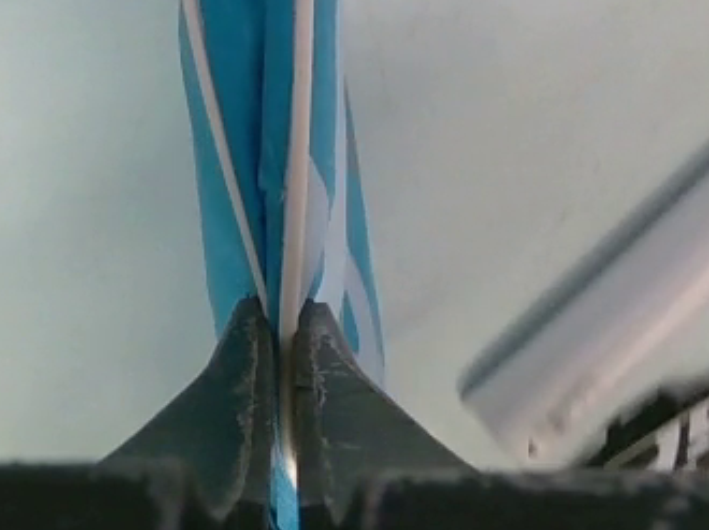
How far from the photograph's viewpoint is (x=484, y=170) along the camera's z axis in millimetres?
484

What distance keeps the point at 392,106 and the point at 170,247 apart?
0.421 ft

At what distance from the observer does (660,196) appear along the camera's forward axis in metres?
0.611

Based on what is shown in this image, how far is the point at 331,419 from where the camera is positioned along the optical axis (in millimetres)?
95

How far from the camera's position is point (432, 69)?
415 millimetres

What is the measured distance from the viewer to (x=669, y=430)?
829 mm

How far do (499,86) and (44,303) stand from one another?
25.7cm

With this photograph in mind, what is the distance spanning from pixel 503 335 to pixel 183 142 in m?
0.319

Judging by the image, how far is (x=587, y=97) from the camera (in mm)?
500

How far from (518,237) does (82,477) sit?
520 mm

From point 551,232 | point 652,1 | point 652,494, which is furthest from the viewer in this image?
point 551,232

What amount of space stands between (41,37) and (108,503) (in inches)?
11.59

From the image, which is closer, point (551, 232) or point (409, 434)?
point (409, 434)

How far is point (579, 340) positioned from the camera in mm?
586

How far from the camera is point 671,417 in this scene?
82.4 cm

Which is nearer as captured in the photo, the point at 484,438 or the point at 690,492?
the point at 690,492

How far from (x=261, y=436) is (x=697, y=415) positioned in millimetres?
841

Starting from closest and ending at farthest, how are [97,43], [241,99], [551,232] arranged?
1. [241,99]
2. [97,43]
3. [551,232]

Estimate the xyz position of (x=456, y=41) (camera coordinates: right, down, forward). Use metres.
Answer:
(0.050, -0.111, 0.414)

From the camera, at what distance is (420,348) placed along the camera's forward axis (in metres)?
0.550

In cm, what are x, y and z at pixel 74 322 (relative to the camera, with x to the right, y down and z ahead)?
(-12.9, 2.6, 37.8)

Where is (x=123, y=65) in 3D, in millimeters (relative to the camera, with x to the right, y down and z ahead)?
(-90, -78, 319)

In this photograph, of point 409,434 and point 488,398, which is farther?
point 488,398
